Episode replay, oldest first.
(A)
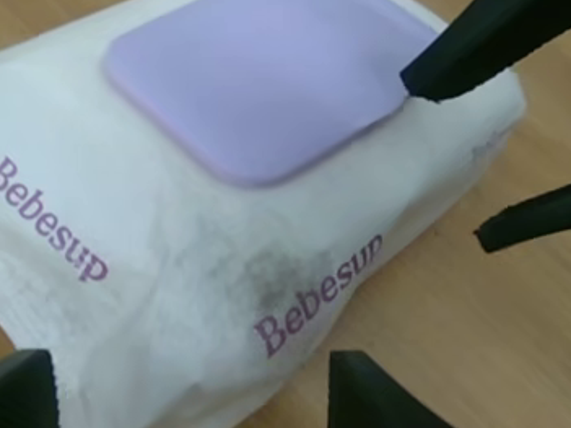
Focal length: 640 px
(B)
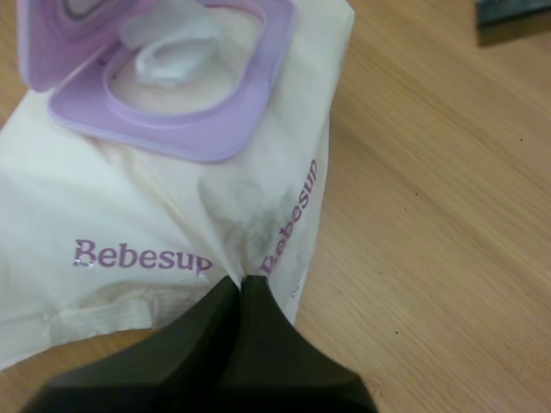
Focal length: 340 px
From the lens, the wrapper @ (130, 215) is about 0.120 metres away.
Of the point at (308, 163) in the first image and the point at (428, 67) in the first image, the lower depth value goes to the point at (428, 67) in the first image.
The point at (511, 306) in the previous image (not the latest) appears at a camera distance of 0.262 metres.
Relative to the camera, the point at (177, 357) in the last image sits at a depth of 0.067 metres.
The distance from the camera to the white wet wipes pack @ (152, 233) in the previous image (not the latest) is 0.153 metres.
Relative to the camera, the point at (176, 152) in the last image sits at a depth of 0.122 metres.
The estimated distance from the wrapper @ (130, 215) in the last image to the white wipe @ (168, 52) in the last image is 0.069 metres.
